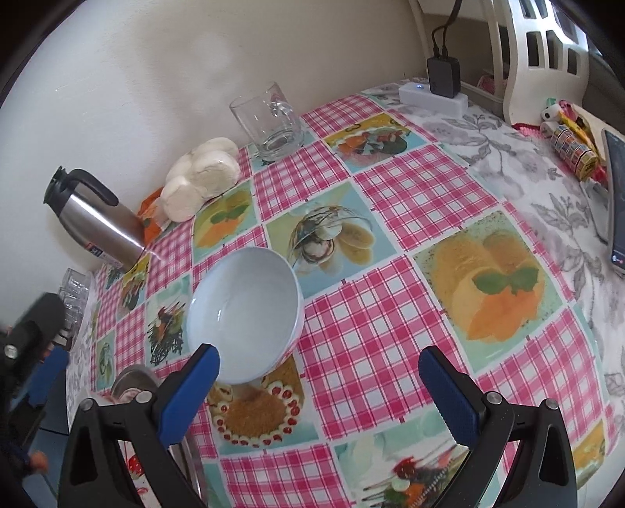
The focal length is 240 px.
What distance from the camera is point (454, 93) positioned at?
9.33 inches

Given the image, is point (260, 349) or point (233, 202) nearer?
point (260, 349)

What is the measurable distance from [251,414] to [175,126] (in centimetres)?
52.7

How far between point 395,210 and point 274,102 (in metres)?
0.225

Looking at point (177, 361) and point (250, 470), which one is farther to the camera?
point (177, 361)

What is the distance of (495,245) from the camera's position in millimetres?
176

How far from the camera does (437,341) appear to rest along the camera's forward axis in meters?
0.165

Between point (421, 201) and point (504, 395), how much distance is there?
19.9cm

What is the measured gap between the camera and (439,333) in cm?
16.7

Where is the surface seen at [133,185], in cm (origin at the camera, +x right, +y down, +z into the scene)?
(-43.6, -21.5, 41.8)

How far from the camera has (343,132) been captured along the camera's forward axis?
0.323 metres

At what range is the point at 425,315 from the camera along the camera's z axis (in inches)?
6.99

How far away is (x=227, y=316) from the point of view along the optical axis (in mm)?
211

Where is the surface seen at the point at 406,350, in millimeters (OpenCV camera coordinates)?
(70, 59, 172)

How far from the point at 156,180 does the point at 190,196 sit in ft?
0.730

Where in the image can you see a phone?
(615, 199)

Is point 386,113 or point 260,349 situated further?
point 386,113

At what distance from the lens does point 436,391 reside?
8.3cm
